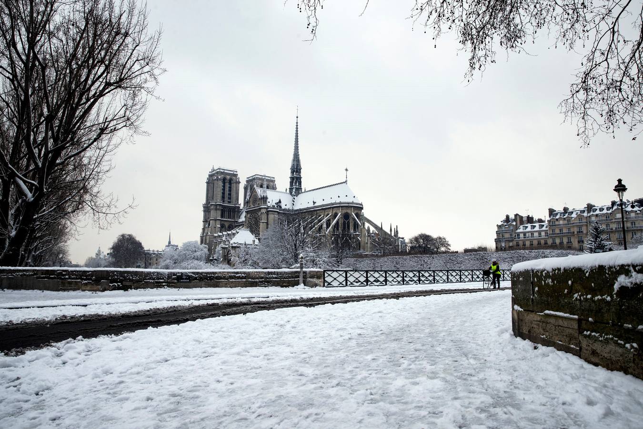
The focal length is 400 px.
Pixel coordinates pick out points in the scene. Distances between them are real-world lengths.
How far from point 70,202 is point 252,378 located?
69.8 feet

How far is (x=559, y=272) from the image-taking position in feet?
16.4

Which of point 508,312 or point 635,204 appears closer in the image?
point 508,312

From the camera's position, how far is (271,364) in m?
5.04

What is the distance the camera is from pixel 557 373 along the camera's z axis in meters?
4.30

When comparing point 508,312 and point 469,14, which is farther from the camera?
point 508,312

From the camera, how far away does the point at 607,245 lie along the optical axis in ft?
147

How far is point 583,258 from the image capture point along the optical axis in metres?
4.55

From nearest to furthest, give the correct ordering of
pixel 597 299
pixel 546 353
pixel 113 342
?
pixel 597 299, pixel 546 353, pixel 113 342

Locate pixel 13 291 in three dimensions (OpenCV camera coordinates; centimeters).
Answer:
(-1003, 249, 1302)

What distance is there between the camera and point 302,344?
6273 millimetres

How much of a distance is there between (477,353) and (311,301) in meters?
8.38

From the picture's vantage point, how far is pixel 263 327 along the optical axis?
7688 millimetres

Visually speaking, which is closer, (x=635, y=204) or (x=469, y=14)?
(x=469, y=14)

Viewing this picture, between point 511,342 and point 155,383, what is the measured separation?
4.95 metres

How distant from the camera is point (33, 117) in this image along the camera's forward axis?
15.7m

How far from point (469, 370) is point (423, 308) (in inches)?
278

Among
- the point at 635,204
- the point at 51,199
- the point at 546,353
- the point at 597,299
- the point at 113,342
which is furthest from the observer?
the point at 635,204

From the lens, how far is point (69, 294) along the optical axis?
44.4ft

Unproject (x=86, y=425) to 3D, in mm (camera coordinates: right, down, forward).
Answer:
(-1907, 1710, 3242)

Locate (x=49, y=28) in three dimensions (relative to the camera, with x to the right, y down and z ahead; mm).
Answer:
(-9323, -6354, 13688)

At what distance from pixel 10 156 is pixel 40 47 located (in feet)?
14.5

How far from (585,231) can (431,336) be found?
8039 centimetres
